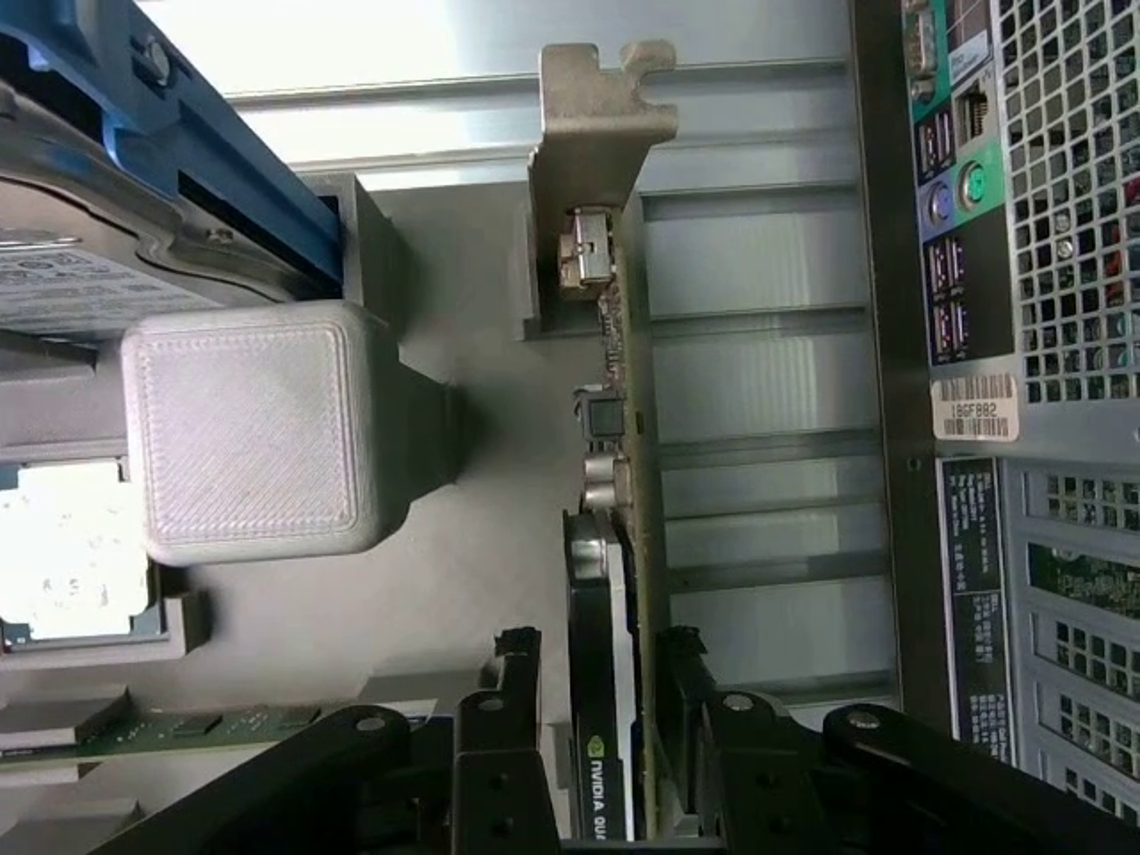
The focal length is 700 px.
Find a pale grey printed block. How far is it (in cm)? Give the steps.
Pixel: (252, 430)
Endpoints: (283, 304), (303, 556)
Span in the image = √((303 − 283)² + (556 − 304)²) = 253 px
Physical span ≈ 2.8 cm
Distance = focal length × physical span / span in the image = 700 × 2.8 / 253 = 7.7 cm
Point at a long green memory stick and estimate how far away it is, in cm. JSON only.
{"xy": [170, 727], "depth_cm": 20.3}
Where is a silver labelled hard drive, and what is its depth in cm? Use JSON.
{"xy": [72, 287], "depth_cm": 14.2}
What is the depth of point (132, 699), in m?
0.212
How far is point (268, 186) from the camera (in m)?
0.133
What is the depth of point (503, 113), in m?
0.222
